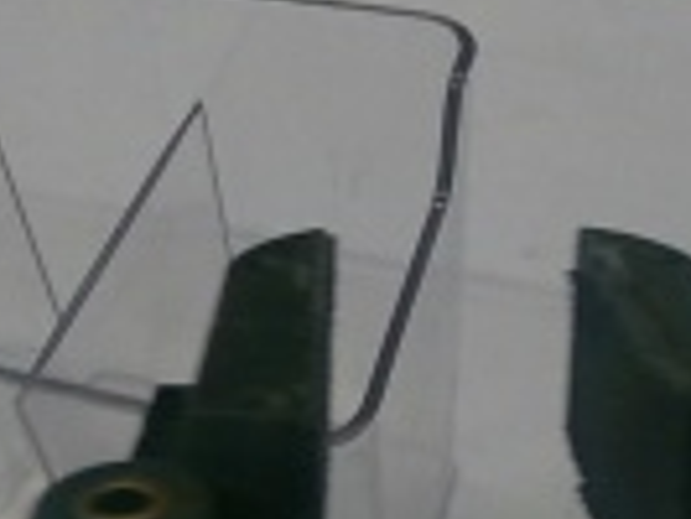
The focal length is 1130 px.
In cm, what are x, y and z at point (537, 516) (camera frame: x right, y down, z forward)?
(3.7, 4.9, 21.5)

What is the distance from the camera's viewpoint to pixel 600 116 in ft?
0.960

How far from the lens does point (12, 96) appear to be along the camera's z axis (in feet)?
0.645

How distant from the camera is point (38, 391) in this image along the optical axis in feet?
0.370

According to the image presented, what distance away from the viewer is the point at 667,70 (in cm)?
30.4

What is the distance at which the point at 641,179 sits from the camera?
0.276 meters

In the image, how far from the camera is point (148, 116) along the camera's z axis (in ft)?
0.628

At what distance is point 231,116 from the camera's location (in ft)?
0.606

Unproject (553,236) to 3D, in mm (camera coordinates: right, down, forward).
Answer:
(49, -5, 265)

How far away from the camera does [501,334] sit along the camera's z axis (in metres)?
0.246

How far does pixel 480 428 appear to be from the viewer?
0.229 metres
